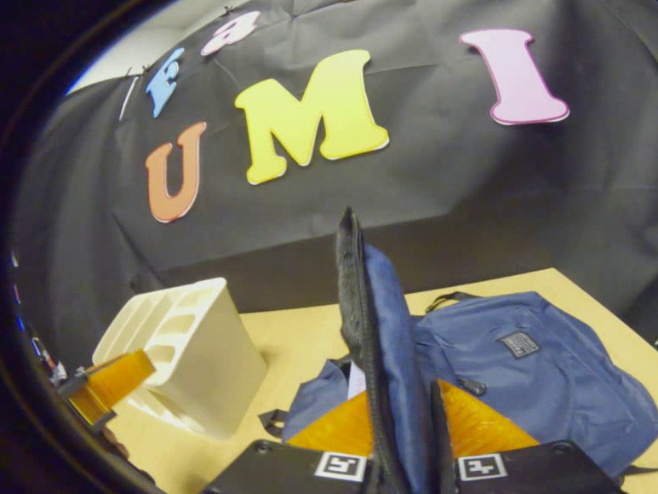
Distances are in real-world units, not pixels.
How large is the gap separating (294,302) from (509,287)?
50.6 cm

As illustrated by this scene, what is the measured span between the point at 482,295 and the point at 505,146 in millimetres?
348

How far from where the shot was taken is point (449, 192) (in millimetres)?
468

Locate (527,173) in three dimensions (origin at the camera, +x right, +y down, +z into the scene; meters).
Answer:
(0.358, -0.171, 0.396)

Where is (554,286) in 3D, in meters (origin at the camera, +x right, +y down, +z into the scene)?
(0.453, 0.088, 0.409)

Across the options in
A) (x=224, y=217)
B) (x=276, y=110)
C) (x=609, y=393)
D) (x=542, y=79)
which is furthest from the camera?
(x=224, y=217)

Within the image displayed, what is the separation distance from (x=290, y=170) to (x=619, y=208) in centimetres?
73.2

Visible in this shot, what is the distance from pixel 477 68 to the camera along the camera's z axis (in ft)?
1.22

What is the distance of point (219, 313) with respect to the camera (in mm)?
368

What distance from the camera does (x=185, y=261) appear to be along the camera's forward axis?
760mm

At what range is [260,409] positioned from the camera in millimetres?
329

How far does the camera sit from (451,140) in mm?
440

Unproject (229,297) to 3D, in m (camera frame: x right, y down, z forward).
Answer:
(-0.163, 0.084, 0.406)

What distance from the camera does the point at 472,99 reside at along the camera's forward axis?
1.309 feet

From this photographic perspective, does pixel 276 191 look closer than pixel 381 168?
No

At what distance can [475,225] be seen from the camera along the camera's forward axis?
0.47 meters

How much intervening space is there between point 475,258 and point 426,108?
1.212 ft

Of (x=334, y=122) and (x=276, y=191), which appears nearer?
(x=334, y=122)

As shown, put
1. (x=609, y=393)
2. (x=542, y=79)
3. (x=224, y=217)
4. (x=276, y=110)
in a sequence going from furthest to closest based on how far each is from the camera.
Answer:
(x=224, y=217) > (x=276, y=110) > (x=542, y=79) > (x=609, y=393)

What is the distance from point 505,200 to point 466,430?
0.50 metres

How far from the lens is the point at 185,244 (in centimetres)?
74.7

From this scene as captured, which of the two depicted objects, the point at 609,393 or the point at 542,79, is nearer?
the point at 609,393

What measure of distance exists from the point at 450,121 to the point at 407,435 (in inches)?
21.23
